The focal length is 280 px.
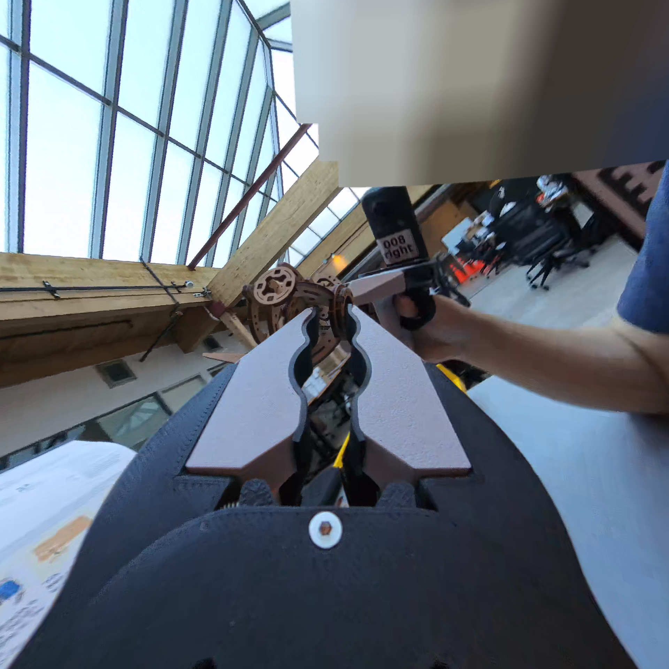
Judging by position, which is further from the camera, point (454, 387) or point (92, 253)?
point (92, 253)

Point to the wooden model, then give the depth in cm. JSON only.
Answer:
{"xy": [289, 307], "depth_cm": 14.1}

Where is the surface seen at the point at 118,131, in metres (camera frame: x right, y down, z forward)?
(-2.825, -2.656, 3.673)

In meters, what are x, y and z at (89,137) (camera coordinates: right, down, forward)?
(-2.993, -2.406, 3.427)

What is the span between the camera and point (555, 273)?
3.38 m

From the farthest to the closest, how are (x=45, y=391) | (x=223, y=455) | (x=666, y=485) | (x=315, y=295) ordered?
(x=45, y=391) → (x=666, y=485) → (x=315, y=295) → (x=223, y=455)

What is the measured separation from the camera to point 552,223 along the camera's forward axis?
305.0cm

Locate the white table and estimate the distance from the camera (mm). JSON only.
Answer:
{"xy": [579, 489], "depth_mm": 318}

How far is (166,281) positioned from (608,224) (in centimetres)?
516.3

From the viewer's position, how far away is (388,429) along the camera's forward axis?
73 millimetres

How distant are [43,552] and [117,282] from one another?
4402 mm

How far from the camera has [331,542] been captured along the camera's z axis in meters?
0.05

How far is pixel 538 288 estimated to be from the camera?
3372 millimetres

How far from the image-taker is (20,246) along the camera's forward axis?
3131mm

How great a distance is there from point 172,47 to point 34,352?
446.7 centimetres

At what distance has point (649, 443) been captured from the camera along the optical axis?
12.06 inches

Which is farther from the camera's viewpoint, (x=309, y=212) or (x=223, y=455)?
(x=309, y=212)

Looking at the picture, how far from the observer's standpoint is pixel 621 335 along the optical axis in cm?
30.4

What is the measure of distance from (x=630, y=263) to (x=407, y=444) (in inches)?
134.58
